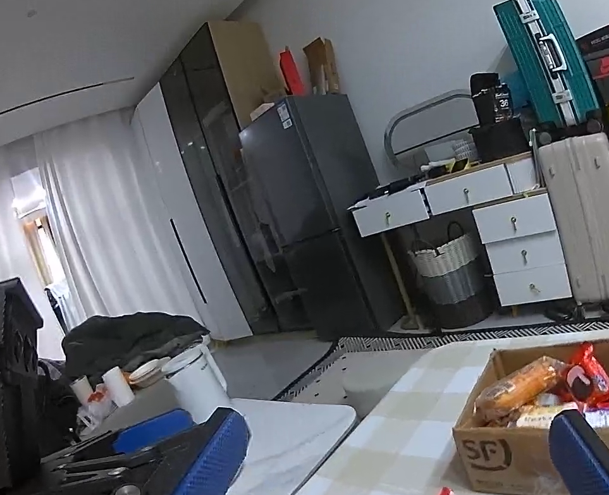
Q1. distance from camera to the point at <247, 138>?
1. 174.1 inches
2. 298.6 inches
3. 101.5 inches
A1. 3

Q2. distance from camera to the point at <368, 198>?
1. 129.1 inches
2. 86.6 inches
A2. 2

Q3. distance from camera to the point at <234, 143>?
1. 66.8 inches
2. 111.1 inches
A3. 2

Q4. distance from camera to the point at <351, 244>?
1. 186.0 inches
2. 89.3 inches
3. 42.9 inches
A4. 2

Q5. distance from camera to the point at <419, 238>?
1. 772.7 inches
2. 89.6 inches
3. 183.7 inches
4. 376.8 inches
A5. 2

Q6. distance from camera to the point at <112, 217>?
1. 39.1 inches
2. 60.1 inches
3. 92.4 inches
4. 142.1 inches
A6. 4

